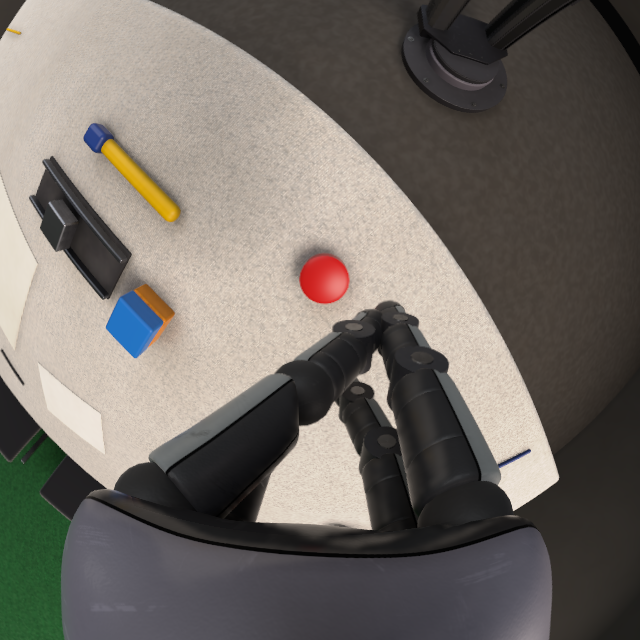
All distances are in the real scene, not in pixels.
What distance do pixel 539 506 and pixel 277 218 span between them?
2686mm

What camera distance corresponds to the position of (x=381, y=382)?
35.4 cm

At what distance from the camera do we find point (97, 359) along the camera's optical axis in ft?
1.21

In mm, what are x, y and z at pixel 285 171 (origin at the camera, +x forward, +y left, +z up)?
(258, 36, 156)

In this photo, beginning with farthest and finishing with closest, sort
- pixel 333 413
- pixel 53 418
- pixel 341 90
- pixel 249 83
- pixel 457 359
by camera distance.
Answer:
pixel 341 90
pixel 53 418
pixel 333 413
pixel 457 359
pixel 249 83

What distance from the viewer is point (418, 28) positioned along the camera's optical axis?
60.6 cm

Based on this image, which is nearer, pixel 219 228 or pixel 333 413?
pixel 219 228

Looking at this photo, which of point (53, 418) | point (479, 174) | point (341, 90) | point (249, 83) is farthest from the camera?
point (479, 174)

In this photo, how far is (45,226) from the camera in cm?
23.1

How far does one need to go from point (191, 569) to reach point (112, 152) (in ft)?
1.29

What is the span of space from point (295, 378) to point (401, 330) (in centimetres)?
4.8

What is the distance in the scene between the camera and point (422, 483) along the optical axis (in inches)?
1.74

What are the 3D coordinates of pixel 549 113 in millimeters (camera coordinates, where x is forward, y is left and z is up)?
(709, -1097, 987)

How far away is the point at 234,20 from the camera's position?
63.6 cm

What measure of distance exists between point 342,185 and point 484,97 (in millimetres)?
1096

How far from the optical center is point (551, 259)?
99.7 centimetres

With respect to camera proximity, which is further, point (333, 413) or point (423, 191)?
point (423, 191)

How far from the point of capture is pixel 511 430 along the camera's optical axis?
0.39 metres

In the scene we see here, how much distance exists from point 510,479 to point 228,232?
75.0 centimetres

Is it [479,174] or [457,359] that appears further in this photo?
[479,174]

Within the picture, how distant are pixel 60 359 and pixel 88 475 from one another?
117.3 cm

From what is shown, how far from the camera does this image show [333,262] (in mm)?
273

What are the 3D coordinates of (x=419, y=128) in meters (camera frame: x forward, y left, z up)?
(0.840, -0.387, 0.745)
